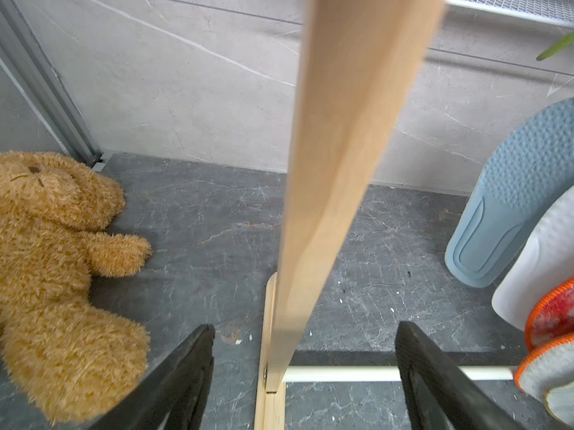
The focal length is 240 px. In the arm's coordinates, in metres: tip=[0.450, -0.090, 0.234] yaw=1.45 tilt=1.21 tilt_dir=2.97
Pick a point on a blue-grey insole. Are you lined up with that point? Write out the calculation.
Blue-grey insole: pixel (544, 178)
Where the gripper would land if lowered vertically: (306, 341)
Offset right in the image: about 0.240 m
Offset up in the image: about 0.152 m
Image right, in the arm's axes = (cos(yaw), sin(yaw)) = (cos(1.45), sin(1.45)) = (0.121, 0.993)
Image up, in the arm's axes = (-sin(yaw), cos(yaw)) = (-0.993, 0.121)
Move = offset right * image right + offset up * image up = 0.240 * (0.121, 0.993) + 0.152 * (-0.993, 0.121) = (-0.122, 0.257) m
Goal = tip + move = (0.450, -0.090) + (-0.122, 0.257) = (0.328, 0.167) m
Length of the move = sqrt((-0.122)^2 + 0.257^2) = 0.284 m
Lined up (within 0.02 m)? 0.284 >= 0.02, so no
